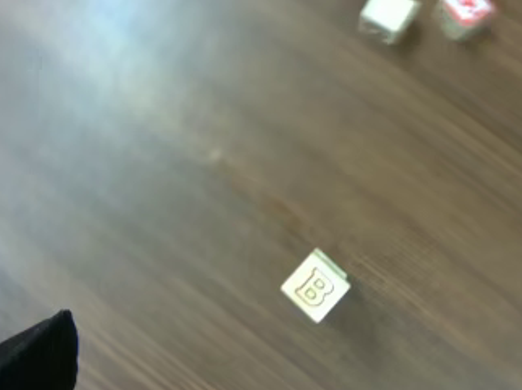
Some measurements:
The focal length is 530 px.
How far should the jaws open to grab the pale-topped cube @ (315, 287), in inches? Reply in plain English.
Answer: Maybe 1.4 inches.
